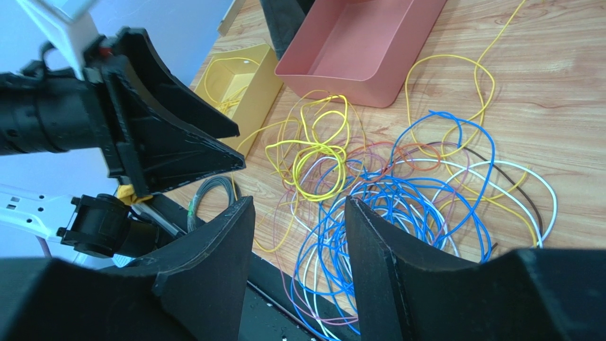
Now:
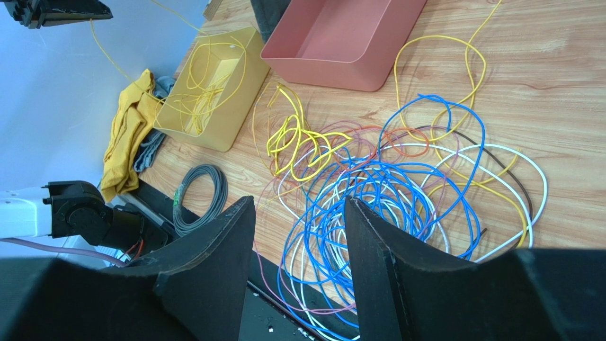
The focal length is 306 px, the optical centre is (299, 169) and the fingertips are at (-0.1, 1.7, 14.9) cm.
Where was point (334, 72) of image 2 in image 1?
[347, 89]
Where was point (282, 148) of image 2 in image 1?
[295, 161]
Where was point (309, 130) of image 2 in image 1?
[322, 144]
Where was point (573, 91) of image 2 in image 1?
[581, 110]
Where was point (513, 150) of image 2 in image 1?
[522, 167]
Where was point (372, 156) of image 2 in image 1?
[384, 171]
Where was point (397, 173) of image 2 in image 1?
[409, 187]
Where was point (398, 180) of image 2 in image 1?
[410, 194]
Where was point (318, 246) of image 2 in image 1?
[331, 258]
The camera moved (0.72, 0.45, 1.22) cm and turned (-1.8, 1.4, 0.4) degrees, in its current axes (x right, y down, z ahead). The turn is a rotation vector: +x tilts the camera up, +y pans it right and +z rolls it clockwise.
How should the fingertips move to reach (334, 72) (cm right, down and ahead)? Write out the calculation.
Match in image 1: (347, 89)
Lens distortion: small
Corrected for the turn = (347, 89) rotated by (1.8, -1.4, -0.4) degrees = (339, 79)
Shift in y = 79 - 72 = 7 px, too small to triangulate
Estimated depth ~ 36.5 cm
Right of the camera = (x - centre x) * depth / focal length = (334 - 299) * 36.5 / 306 = 4.2 cm
Down from the camera = (y - centre y) * depth / focal length = (72 - 169) * 36.5 / 306 = -11.6 cm
Offset = (right, down, depth) - fingertips = (4.2, -11.6, 36.5) - (-0.1, 1.7, 14.9) = (4.3, -13.3, 21.6) cm
Would closing now pinch that exact spot? no
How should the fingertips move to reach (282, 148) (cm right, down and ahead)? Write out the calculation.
Match in image 1: (295, 161)
Lens distortion: small
Corrected for the turn = (295, 161) rotated by (1.8, -1.4, -0.4) degrees = (287, 151)
Shift in x = 287 - 282 = 5 px, too small to triangulate
Estimated depth ~ 41.2 cm
Right of the camera = (x - centre x) * depth / focal length = (282 - 299) * 41.2 / 306 = -2.3 cm
Down from the camera = (y - centre y) * depth / focal length = (148 - 169) * 41.2 / 306 = -2.8 cm
Offset = (right, down, depth) - fingertips = (-2.3, -2.8, 41.2) - (-0.1, 1.7, 14.9) = (-2.2, -4.5, 26.3) cm
Would closing now pinch that exact spot? no
